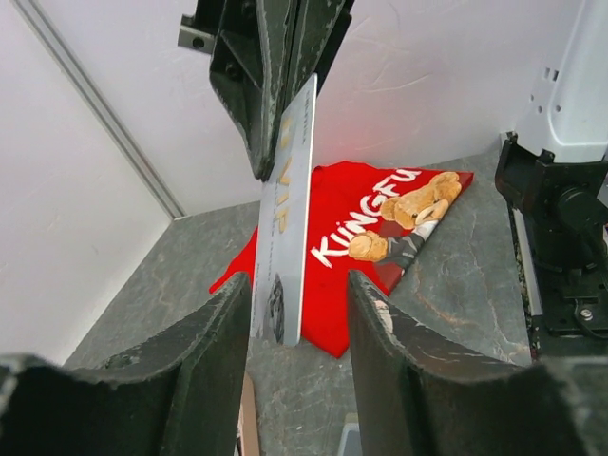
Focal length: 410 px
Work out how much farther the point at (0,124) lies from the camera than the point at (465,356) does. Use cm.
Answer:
61.1
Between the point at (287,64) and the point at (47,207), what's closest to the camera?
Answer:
point at (287,64)
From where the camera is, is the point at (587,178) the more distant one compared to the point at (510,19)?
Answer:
No
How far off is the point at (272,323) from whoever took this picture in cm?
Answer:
13.6
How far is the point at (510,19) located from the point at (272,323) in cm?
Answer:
62.7
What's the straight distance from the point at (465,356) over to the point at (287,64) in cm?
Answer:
13.1
